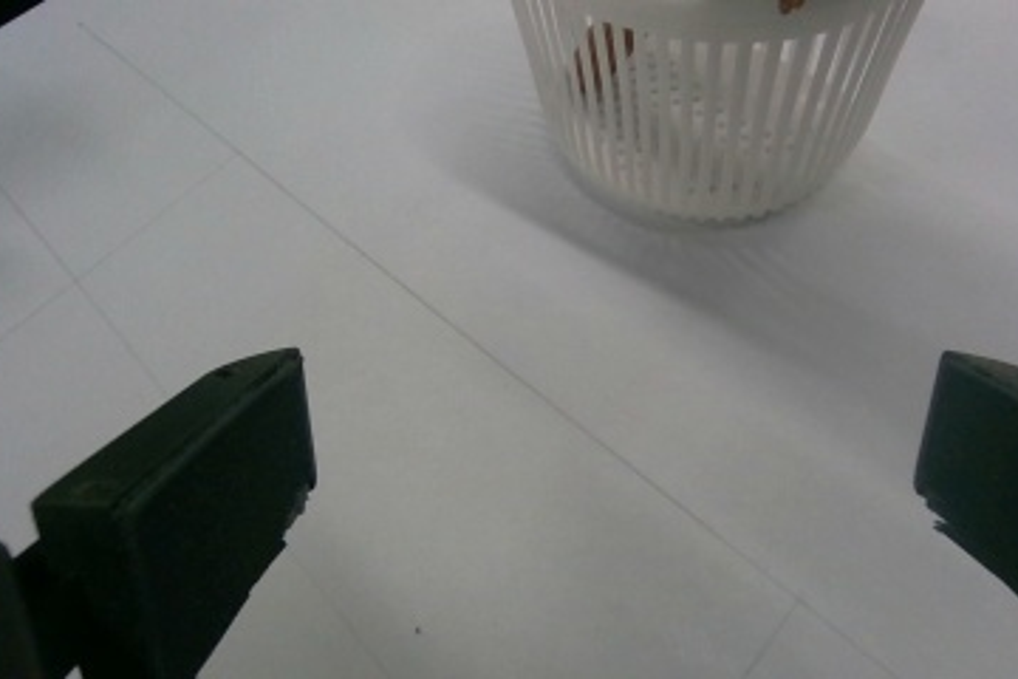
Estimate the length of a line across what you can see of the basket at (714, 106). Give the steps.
Real span ≈ 11.3 cm
Edges: (544, 113), (872, 113)
Span in the image = 872 - 544 = 328 px
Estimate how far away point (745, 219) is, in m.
0.230
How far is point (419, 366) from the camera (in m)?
0.225
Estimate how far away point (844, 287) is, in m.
0.211
